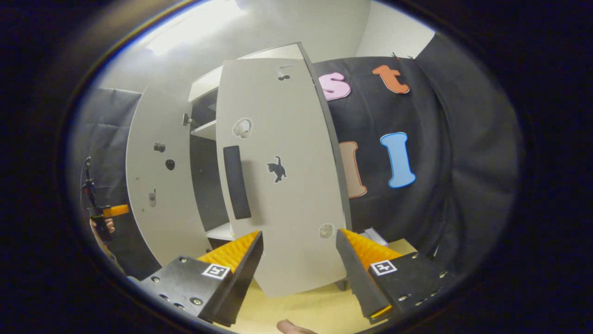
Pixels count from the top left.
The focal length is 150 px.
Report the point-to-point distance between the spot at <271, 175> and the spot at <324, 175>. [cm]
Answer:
~12 cm
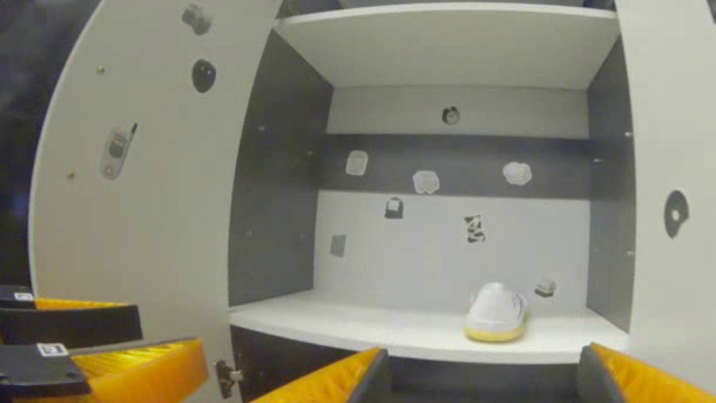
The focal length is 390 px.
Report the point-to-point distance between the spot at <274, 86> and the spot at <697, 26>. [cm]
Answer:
~54 cm
